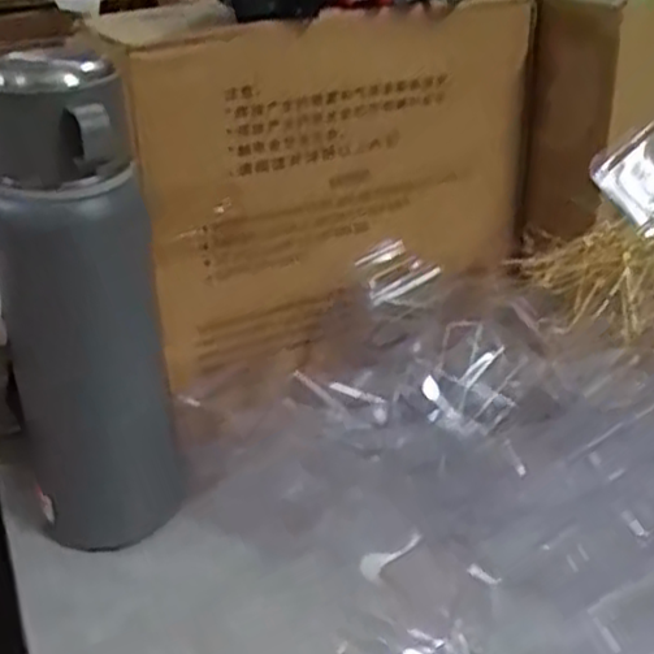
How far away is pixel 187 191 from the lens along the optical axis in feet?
1.752

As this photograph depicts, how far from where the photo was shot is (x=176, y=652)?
46.1cm

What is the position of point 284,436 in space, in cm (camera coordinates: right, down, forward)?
(-2.7, 6.9, 56.3)

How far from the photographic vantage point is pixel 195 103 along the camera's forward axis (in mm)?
497

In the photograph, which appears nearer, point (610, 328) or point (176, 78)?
point (176, 78)

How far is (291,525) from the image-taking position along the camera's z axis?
529 millimetres

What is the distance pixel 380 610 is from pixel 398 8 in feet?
1.152

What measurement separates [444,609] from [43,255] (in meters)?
0.281

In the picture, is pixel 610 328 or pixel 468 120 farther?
pixel 468 120

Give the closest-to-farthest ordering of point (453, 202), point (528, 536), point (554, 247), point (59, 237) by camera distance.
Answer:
1. point (59, 237)
2. point (528, 536)
3. point (554, 247)
4. point (453, 202)

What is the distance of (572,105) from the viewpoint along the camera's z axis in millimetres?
595

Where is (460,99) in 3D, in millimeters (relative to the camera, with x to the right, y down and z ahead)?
(88, -150, 593)

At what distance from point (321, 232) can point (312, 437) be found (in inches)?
5.32

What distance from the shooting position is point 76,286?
1.618 feet

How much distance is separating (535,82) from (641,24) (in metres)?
0.077

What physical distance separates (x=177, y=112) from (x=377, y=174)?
15.4 cm

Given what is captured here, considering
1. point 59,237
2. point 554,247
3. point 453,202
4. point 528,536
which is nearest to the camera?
point 59,237

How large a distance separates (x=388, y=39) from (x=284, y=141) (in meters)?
0.089

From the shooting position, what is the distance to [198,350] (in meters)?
0.580

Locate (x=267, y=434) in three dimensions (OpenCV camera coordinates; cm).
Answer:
(-3.8, 6.8, 56.5)

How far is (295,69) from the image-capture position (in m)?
0.529

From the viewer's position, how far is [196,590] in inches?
19.51

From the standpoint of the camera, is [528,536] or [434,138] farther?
[434,138]
